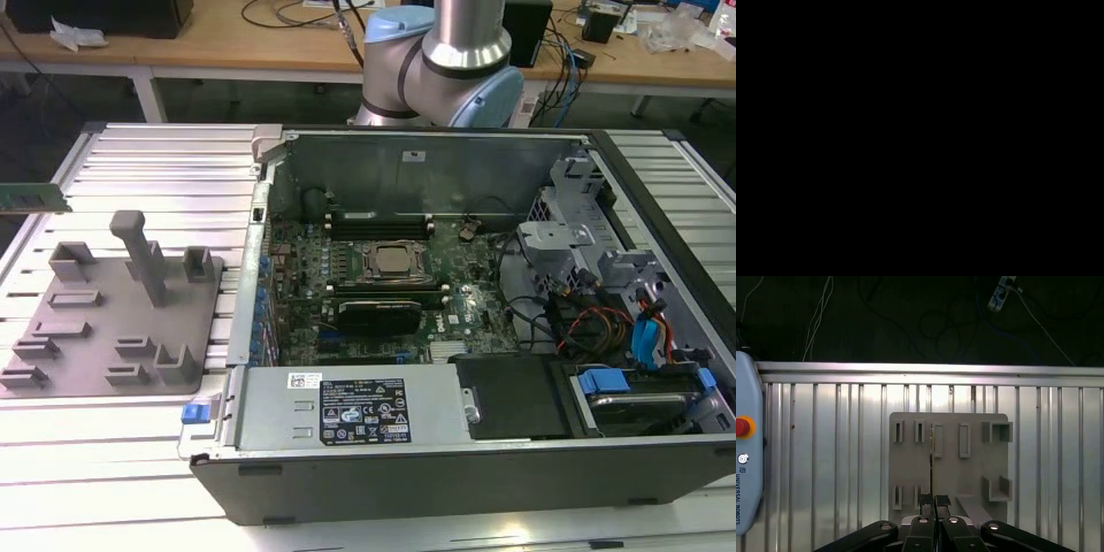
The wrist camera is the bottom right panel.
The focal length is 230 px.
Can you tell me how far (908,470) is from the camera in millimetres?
393

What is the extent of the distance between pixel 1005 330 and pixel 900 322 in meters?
0.58

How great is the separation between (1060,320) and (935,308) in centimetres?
70.1

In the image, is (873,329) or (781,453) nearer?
(781,453)

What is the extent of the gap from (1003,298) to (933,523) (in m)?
1.41

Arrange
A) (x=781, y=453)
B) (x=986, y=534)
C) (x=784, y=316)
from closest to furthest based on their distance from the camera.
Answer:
(x=986, y=534), (x=781, y=453), (x=784, y=316)

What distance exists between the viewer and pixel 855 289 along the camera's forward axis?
1.24 meters

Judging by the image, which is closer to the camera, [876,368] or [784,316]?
[876,368]

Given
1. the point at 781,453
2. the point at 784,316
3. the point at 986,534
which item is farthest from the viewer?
the point at 784,316

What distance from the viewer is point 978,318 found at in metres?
1.25

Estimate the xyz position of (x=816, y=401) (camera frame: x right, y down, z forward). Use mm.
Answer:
(-182, -29, 401)

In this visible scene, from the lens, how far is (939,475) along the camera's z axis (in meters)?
0.39

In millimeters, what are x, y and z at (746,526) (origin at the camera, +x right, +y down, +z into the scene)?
(-274, 174, 358)

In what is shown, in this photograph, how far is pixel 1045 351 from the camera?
49.46 inches

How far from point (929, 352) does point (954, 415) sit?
2.989 feet

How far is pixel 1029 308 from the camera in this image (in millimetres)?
1259

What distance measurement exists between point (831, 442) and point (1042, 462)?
37.8 cm

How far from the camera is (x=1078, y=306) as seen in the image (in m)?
1.27

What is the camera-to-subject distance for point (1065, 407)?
1.349ft

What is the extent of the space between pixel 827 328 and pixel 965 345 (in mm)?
761

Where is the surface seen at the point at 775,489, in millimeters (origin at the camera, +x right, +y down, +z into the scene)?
(-249, 125, 392)

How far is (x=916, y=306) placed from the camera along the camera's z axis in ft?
4.08
